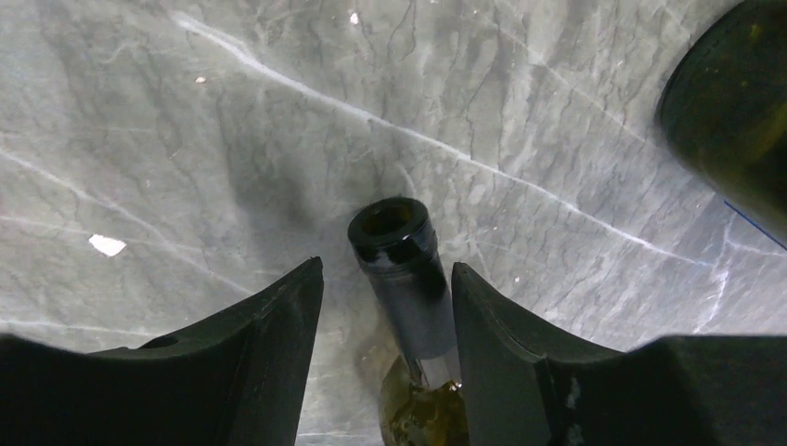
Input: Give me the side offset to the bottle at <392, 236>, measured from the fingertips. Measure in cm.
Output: 0.3 cm right
